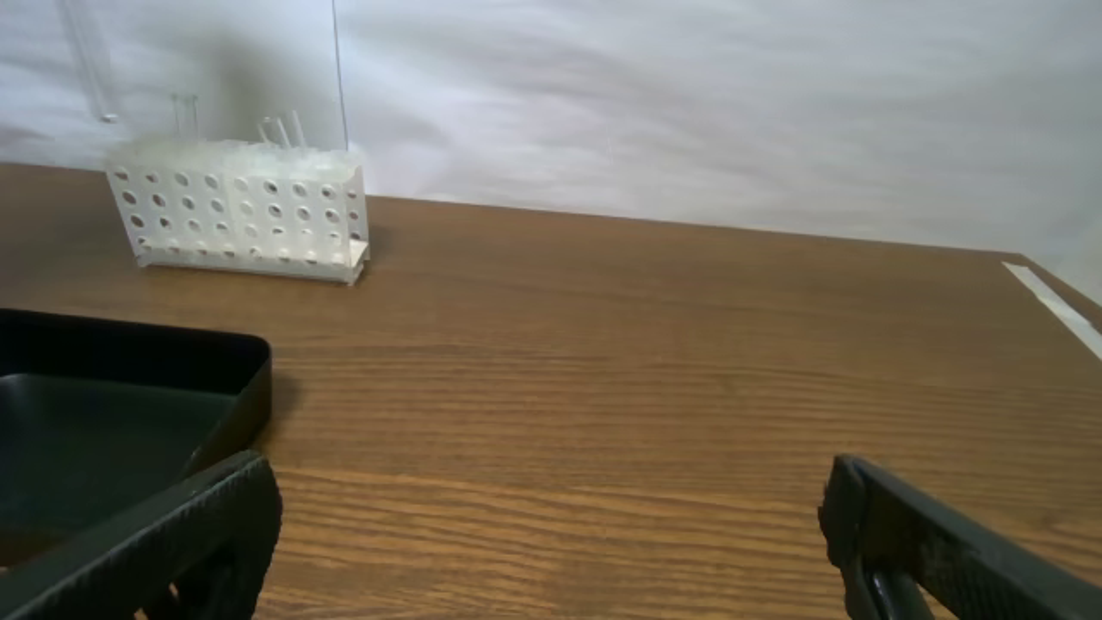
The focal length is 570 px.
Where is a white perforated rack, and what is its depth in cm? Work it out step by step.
Position in the image: (231, 205)
Edges: (116, 197), (365, 218)
Span in the image = √((365 − 116)² + (218 − 197)²) = 250 px
True span ≈ 18.5 cm
Distance from the camera = focal length × true span ÷ span in the image = 570 × 18.5 ÷ 250 = 42.2 cm
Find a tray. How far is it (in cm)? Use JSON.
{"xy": [135, 398], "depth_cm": 33.4}
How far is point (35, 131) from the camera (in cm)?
59.2
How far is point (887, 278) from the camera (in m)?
0.564
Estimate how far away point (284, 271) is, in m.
0.463
